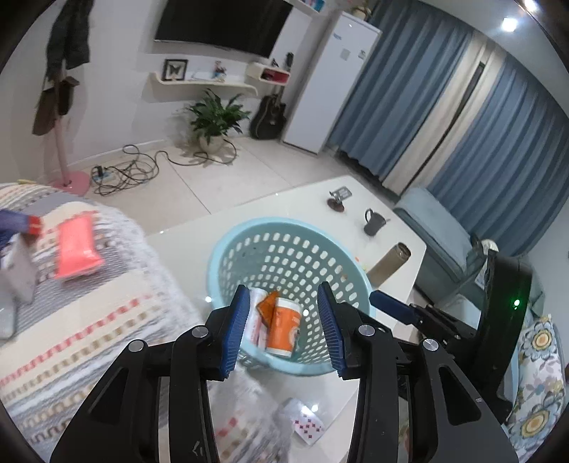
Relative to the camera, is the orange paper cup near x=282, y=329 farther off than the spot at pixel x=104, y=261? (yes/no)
Yes
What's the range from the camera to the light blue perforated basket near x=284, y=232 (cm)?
39.9 cm
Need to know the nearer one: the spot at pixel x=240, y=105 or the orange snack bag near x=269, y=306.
The orange snack bag near x=269, y=306
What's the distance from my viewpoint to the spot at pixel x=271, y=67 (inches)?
60.2 in
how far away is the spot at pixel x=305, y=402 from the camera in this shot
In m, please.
0.379 m
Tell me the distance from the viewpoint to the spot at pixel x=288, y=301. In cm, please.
43.7 cm
